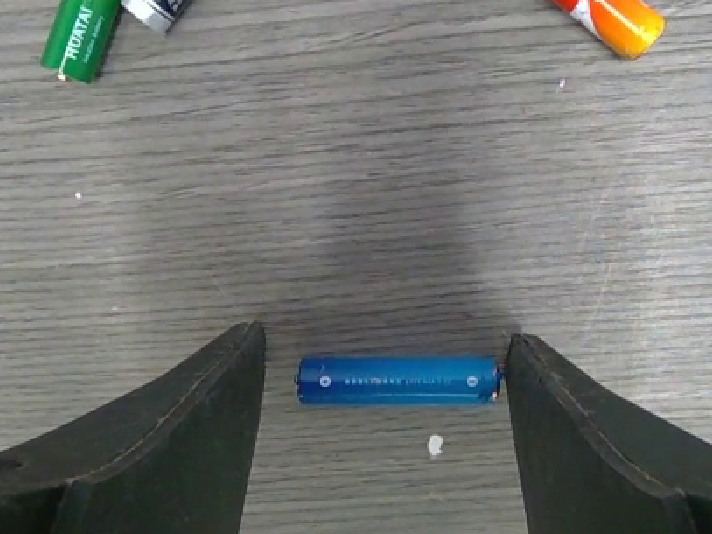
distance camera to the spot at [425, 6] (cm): 14.1
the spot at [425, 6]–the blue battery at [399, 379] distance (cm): 7.7
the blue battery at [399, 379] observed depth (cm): 14.3
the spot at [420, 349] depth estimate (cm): 15.1
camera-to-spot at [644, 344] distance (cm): 14.7
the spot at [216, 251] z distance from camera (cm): 15.1
